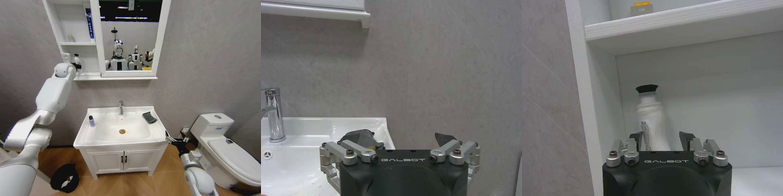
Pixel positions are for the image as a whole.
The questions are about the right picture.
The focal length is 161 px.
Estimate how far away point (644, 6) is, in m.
0.222
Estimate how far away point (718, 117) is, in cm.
25.9
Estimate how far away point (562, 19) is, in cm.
29.3
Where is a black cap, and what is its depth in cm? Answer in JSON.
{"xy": [647, 88], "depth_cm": 22.2}
